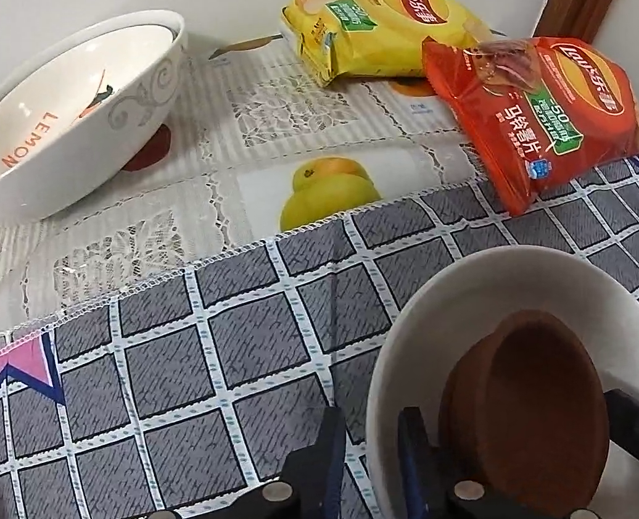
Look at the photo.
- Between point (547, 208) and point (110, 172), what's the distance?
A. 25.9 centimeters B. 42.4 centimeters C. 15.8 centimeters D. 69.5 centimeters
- A.
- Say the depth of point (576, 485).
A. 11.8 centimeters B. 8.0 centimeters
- B.
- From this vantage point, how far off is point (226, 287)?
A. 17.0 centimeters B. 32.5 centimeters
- A.
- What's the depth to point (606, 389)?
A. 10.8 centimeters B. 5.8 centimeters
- A.
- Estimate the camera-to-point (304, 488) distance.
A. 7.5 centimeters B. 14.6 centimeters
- A.
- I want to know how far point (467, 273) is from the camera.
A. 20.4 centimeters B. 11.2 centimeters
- B.
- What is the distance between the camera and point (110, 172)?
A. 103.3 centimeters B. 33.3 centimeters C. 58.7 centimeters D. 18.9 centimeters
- D.
